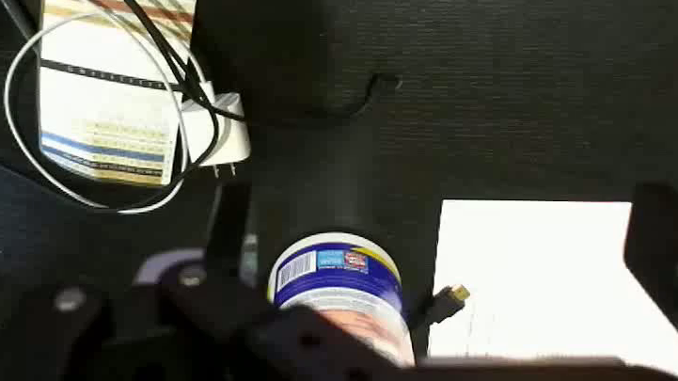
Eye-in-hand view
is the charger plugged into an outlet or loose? It's loose, with its prongs exposed.
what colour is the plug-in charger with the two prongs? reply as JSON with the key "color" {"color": "white"}
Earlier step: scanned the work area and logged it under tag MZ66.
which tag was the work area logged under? Tag MZ66
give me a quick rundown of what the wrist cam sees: A dark surface with a printed sheet, a charger and loose cables at the upper left. A labelled round container sits near the bottom centre, with a cable connector beside it and a bright blank-looking sheet at the right. Dark, blurry gripper parts cover some of the lower and right edges.
Distance of the printed card near (x=110, y=108) from the lens? Answer in centimetres. About 48cm.
